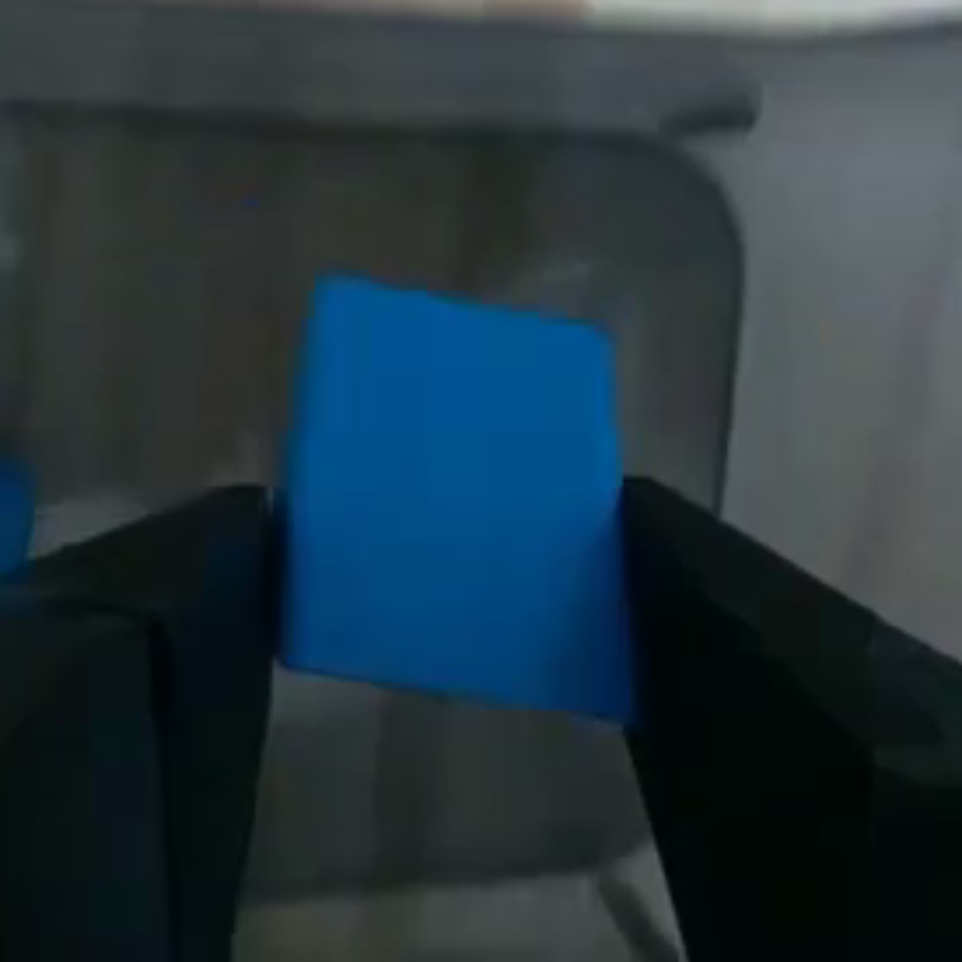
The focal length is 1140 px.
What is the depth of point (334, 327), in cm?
10.4
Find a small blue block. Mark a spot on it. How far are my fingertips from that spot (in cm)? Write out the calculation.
Where the fingertips would meet: at (431, 543), depth ~ 11.0 cm
Small blue block: at (449, 460), depth ~ 9.8 cm
Forward = object depth - fingertip depth = 9.8 - 11.0 = -1.2 cm
Right of the fingertips ~ 0.1 cm
Down from the fingertips ~ -0.9 cm
Distance = sqrt(forward**2 + right**2 + down**2) = sqrt((-1.2)**2 + 0.1**2 + (-0.9)**2) = 1.5 cm
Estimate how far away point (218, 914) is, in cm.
7.9
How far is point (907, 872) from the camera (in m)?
0.056
